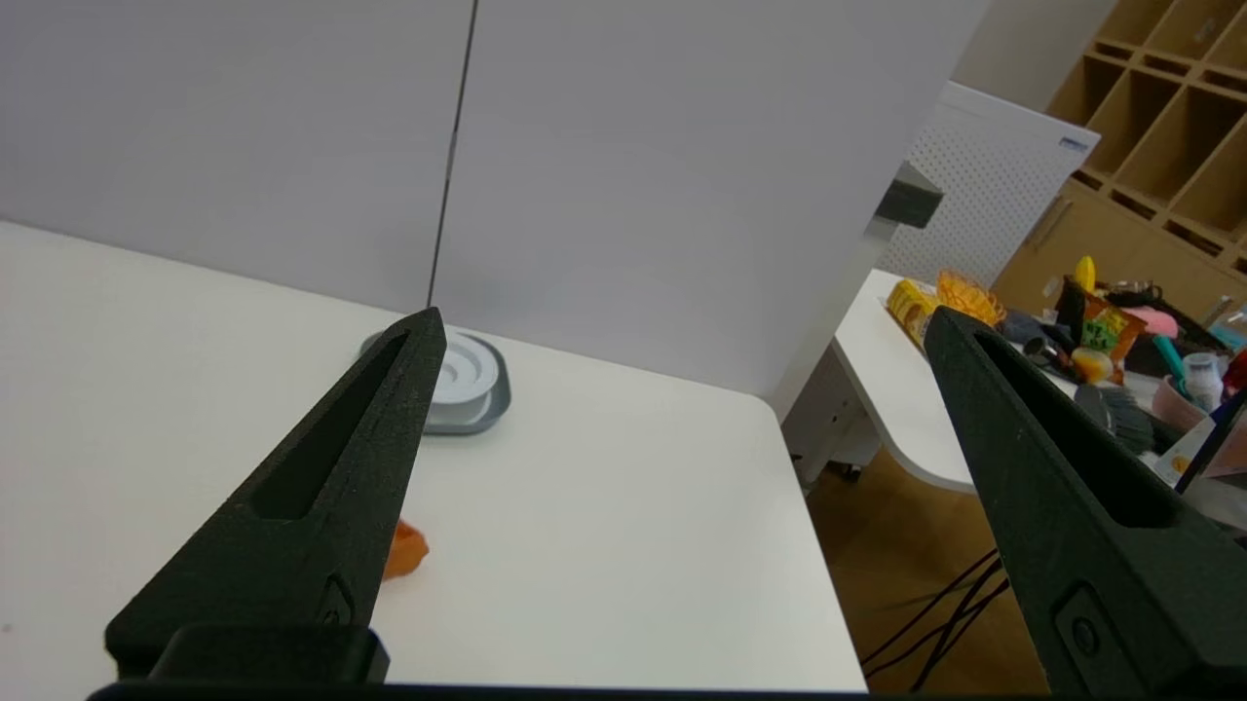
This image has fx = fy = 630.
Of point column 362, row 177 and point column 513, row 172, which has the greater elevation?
point column 513, row 172
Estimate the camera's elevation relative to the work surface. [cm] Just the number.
40.0
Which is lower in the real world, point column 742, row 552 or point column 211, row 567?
point column 742, row 552
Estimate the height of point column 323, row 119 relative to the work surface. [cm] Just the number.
18.2
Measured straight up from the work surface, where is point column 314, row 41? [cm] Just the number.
24.5
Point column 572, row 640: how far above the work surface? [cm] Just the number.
0.0
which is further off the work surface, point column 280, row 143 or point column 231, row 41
point column 231, row 41
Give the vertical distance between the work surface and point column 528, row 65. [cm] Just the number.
27.7
